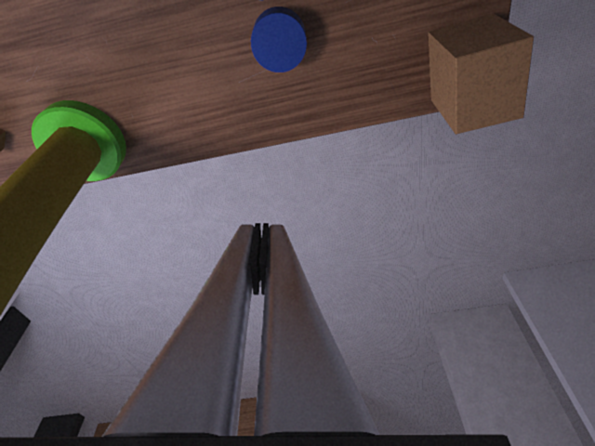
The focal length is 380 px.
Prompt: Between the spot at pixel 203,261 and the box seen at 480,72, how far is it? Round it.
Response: 1.6 m

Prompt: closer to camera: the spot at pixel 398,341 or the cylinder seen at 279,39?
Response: the cylinder seen at 279,39

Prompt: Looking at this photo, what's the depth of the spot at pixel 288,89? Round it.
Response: 0.4 m

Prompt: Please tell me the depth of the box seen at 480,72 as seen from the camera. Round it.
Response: 0.3 m

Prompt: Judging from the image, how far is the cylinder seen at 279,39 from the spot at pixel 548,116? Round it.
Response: 1.3 m

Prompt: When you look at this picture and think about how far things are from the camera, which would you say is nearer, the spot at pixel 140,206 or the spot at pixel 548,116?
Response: the spot at pixel 548,116

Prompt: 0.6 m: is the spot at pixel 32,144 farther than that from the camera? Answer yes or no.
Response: no

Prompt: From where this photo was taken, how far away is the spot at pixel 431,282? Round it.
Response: 1.9 m

